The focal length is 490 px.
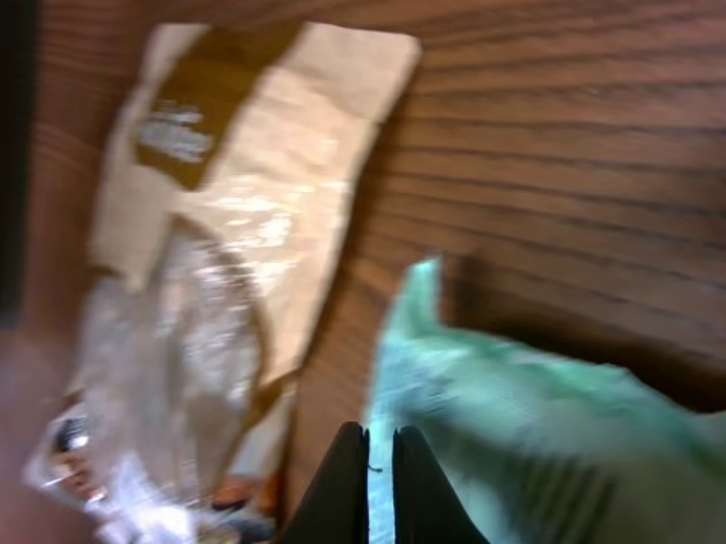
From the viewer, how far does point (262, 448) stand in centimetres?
17.7

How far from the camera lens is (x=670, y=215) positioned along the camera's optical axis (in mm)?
96

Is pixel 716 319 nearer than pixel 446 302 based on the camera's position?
Yes

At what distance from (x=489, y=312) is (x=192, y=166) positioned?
0.103 metres

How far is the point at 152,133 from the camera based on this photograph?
0.608 feet

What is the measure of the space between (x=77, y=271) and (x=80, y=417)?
11.9 centimetres

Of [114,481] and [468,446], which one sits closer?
[468,446]

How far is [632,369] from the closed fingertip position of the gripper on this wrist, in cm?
5.4

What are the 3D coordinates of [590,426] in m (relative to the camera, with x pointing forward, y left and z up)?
(0.083, -0.040, -0.027)

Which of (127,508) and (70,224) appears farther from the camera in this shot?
(70,224)

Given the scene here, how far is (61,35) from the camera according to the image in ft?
1.065

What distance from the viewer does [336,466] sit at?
7.5 centimetres

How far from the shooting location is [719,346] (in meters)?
0.090

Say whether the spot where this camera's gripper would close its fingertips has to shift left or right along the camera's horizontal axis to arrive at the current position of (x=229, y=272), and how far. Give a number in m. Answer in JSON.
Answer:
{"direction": "left", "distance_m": 0.047}

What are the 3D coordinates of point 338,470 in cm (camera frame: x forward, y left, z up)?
(7.4, 0.4, -3.0)

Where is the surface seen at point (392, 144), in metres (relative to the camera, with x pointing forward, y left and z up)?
(0.144, -0.009, 0.038)

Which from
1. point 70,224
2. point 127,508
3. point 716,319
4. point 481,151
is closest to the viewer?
point 716,319

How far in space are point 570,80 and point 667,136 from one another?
2.5 centimetres

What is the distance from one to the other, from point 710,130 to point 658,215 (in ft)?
0.060

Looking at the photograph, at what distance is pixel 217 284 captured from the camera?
0.156m

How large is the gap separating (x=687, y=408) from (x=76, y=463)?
0.832 feet

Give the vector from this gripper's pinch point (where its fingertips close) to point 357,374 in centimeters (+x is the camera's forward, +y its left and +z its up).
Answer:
(6.2, 0.8, 0.2)

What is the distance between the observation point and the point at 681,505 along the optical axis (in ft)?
0.259

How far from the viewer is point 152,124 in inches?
7.37

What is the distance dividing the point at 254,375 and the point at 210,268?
0.131 feet

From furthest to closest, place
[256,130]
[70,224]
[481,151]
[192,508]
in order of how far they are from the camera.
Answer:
[70,224] > [192,508] > [256,130] > [481,151]

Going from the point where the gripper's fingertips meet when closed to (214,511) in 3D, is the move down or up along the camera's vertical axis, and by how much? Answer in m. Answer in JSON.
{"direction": "down", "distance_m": 0.048}
